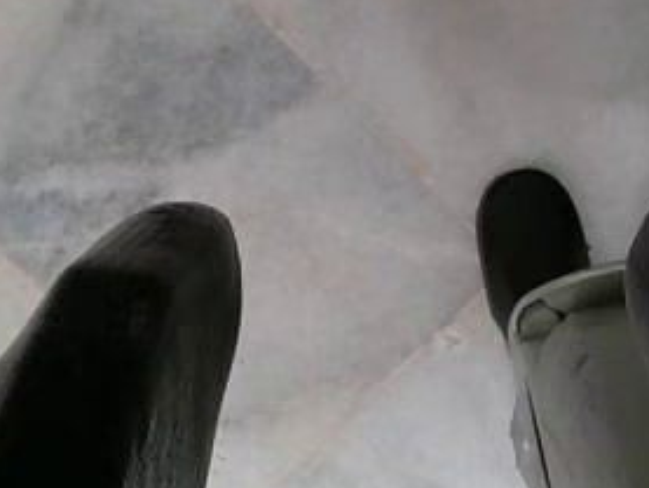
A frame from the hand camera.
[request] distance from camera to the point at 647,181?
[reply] Roughly 64.0 centimetres.
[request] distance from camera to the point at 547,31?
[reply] Roughly 63.6 centimetres.
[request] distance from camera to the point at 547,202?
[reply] Roughly 63.5 centimetres.
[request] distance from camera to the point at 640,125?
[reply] Roughly 63.6 centimetres.
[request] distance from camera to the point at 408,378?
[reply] Roughly 67.8 centimetres.
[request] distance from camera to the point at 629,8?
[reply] Roughly 62.7 centimetres.
